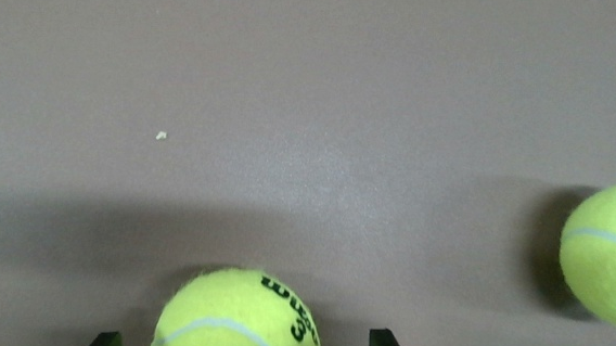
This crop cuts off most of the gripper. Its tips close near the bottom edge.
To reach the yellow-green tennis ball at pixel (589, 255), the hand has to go right.
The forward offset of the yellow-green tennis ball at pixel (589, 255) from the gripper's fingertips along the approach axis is 1.4 centimeters.
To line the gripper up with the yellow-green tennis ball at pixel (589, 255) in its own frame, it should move 14.4 centimeters right and 3.0 centimeters up.
